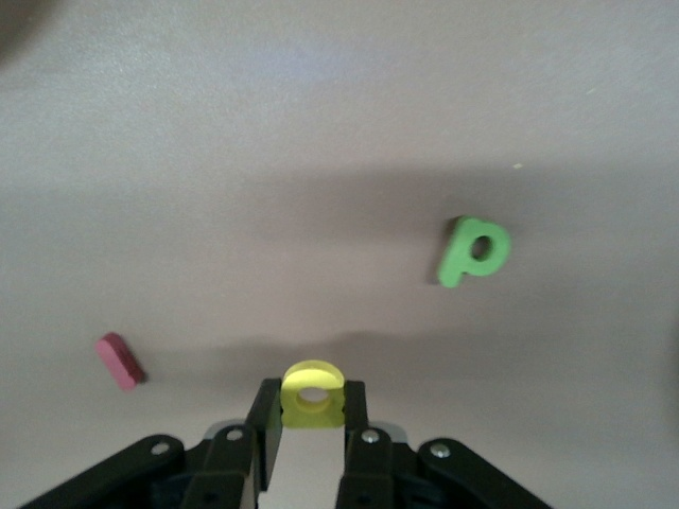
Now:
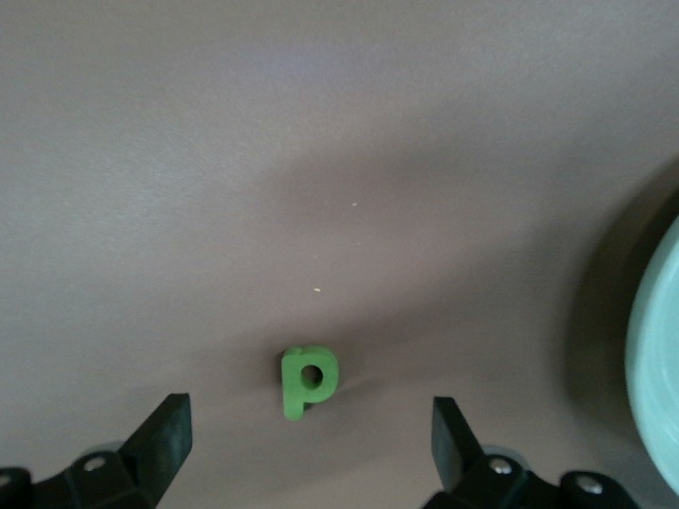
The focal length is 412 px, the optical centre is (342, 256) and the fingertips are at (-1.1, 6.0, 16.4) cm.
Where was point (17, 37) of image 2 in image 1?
out of view
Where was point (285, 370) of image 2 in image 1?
[459, 234]
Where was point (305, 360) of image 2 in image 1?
[484, 229]
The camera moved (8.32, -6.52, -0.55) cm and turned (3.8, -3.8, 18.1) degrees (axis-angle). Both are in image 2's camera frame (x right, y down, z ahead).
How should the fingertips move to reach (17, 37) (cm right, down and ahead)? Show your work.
Same point in image 1: out of view, so can't triangulate
Estimated depth ≈ 15.5 cm
Right of the camera = (x − centre x) × depth / focal length = (17 − 342) × 15.5 / 412 = -12.2 cm
Down from the camera = (y − centre y) × depth / focal length = (37 − 256) × 15.5 / 412 = -8.2 cm
From the fingertips = (right, down, depth) − fingertips = (-12.2, -8.2, 15.5) − (-1.1, 6.0, 16.4) = (-11.1, -14.2, -0.9) cm
Would the fingertips close on that exact spot? no
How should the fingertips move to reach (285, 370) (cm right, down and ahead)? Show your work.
Same point in image 1: (459, 234)
Lens distortion: small
Corrected for the turn = (459, 234) rotated by (-3.8, 3.8, -18.1) degrees = (479, 221)
Parallax in x = 479 − 285 = 194 px
Pixels from centre = 479 − 342 = 137 px
Depth = (focal length × move right − pixels from centre × move ahead) / parallax = (412 × 8.32 − 137 × (-0.55)) / 194 = (3427.84 − (-75.35)) / 194 = 3503.19 / 194 = 18.1 cm
Right of the camera = (x − centre x) × depth / focal length = (285 − 342) × 18.1 / 412 = -2.5 cm
Down from the camera = (y − centre y) × depth / focal length = (370 − 256) × 18.1 / 412 = 5.0 cm
From the fingertips = (right, down, depth) − fingertips = (-2.5, 5.0, 18.1) − (-1.1, 6.0, 16.4) = (-1.4, -1.0, 1.7) cm
Would the fingertips close on that exact spot? no
